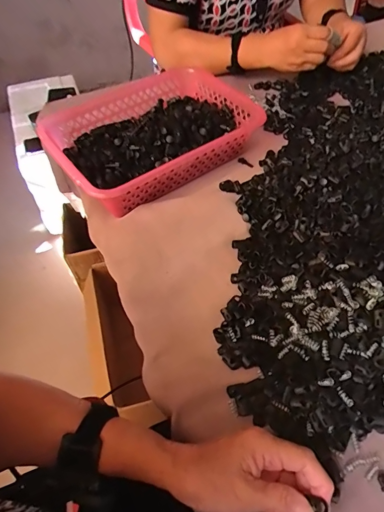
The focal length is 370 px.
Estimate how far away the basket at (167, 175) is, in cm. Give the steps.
Opposite edges: (67, 177), (238, 90)
Actual size ≈ 29.6 cm
Apparent size = √((238 - 67)² + (177 - 90)²) = 192 px
Depth = focal length · actual size / apparent size = 370 · 29.6 / 192 = 57.0 cm
